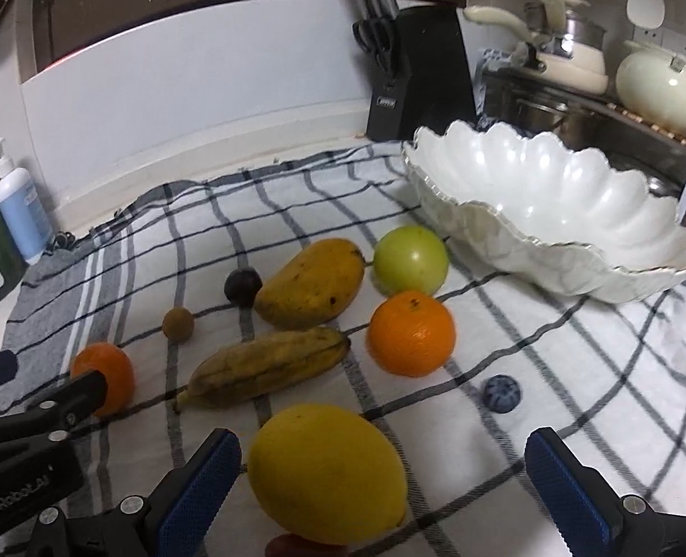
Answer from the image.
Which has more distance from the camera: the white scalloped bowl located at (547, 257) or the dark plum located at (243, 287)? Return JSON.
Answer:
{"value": "dark plum"}
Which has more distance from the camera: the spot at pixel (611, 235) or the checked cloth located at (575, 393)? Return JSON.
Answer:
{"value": "spot at pixel (611, 235)"}
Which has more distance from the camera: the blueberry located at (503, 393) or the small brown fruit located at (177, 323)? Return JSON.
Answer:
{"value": "small brown fruit"}
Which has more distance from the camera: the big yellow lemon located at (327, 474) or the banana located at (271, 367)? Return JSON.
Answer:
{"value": "banana"}
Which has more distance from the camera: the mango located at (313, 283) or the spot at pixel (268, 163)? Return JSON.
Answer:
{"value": "spot at pixel (268, 163)"}
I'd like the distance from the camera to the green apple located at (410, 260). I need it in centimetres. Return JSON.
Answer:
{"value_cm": 20.7}
